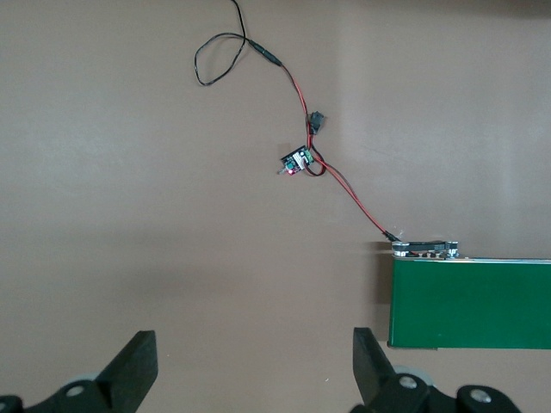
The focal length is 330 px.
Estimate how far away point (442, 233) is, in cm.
61.2
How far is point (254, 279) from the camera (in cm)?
61.8
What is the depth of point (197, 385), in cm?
63.4
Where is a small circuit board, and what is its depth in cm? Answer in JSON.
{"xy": [295, 163], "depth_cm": 59.2}
